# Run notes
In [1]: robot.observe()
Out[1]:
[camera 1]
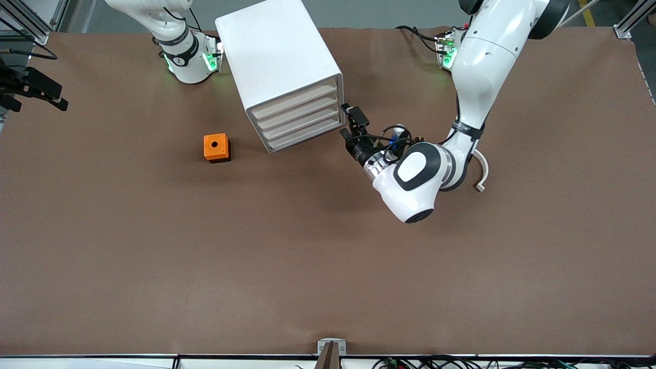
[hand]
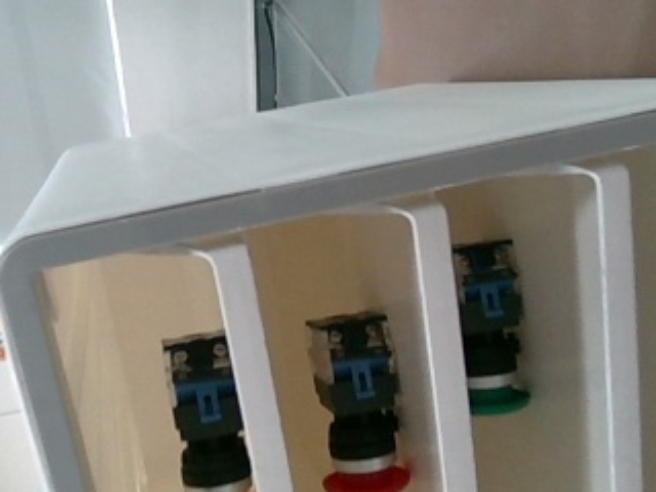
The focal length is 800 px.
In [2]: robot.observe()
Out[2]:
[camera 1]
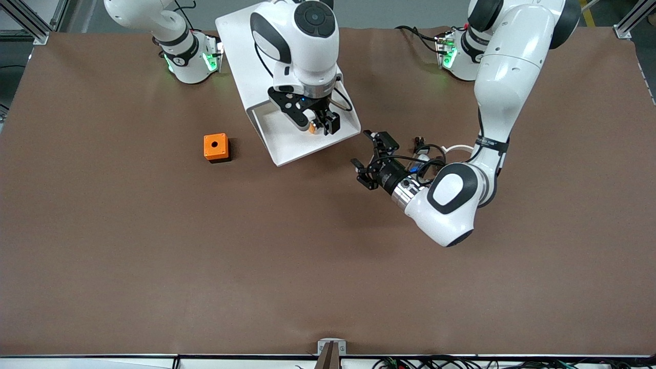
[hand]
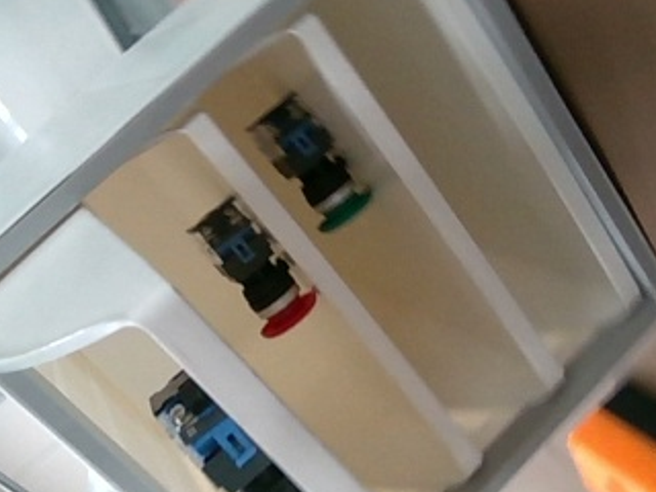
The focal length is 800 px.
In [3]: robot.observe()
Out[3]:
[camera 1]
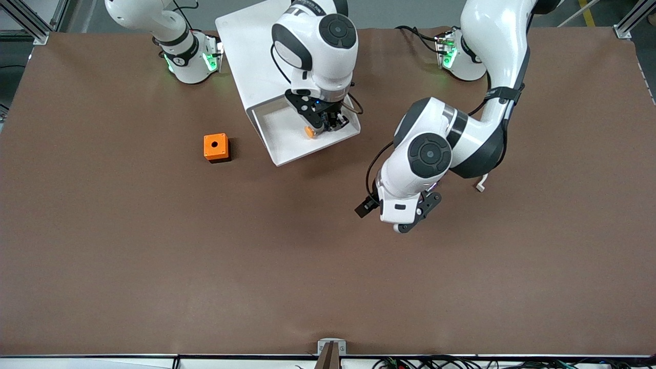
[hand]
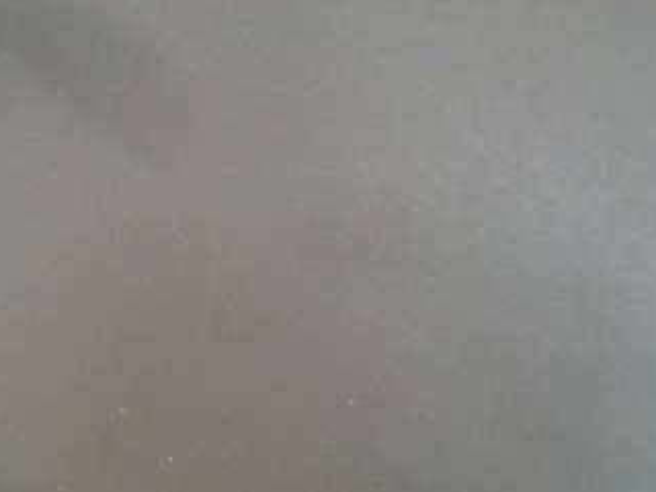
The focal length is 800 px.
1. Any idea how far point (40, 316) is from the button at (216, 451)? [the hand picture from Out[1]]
The distance is about 4.7 inches.
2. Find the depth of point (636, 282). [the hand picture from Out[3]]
Roughly 15.3 inches.
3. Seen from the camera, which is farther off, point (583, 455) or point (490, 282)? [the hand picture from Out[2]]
The more distant is point (583, 455).
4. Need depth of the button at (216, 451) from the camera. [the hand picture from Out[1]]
12.7 inches from the camera.
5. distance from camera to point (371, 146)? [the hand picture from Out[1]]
That's 11.1 inches.
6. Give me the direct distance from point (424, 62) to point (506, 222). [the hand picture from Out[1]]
Around 12.1 inches.
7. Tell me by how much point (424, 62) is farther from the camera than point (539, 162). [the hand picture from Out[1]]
It's 14.8 inches farther away.
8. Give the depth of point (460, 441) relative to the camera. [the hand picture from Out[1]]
11.2 inches from the camera.
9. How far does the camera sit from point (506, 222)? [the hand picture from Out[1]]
The depth is 14.3 inches.
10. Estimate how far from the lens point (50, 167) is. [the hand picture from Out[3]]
The depth is 13.7 inches.
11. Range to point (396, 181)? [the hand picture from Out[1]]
9.8 inches, roughly.
